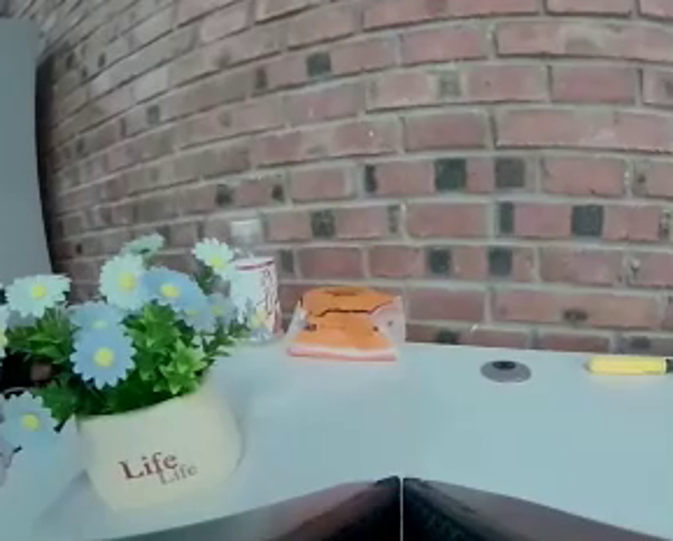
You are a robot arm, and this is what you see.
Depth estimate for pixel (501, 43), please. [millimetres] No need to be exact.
384 millimeters or so.
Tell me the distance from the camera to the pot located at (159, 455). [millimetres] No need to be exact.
I'd say 236 millimeters.
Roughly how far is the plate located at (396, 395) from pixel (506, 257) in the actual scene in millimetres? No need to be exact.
This image doesn't seem to have a plate in it.
